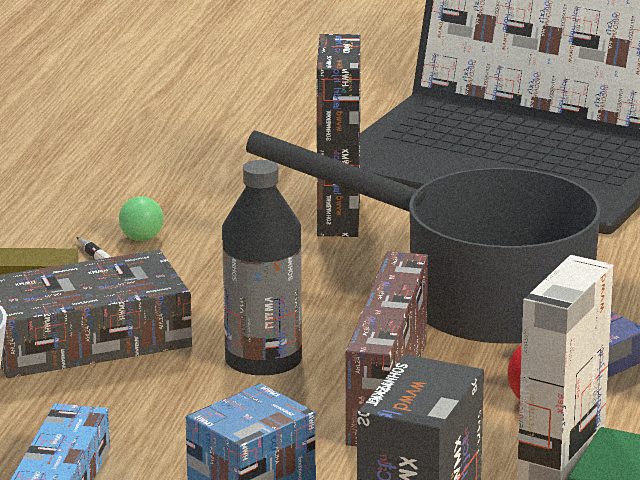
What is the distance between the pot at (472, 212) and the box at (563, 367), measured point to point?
Around 44cm

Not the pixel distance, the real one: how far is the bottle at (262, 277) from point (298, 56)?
Around 76cm

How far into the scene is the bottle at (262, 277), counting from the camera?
Around 208cm

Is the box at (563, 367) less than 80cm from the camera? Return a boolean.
False

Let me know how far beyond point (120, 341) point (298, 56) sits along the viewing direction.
Around 66cm

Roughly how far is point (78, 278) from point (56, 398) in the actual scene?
Around 13cm

